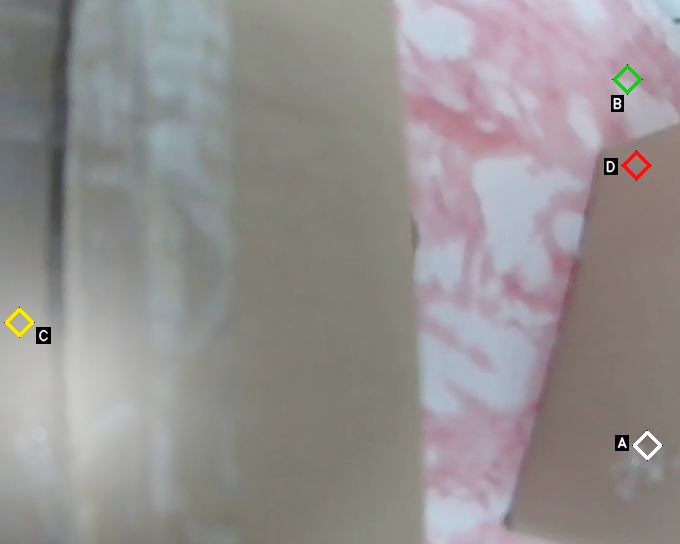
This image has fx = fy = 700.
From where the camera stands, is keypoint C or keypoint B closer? Keypoint C.
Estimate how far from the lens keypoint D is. 361 mm.
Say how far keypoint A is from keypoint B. 266 mm.
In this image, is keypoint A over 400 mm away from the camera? No.
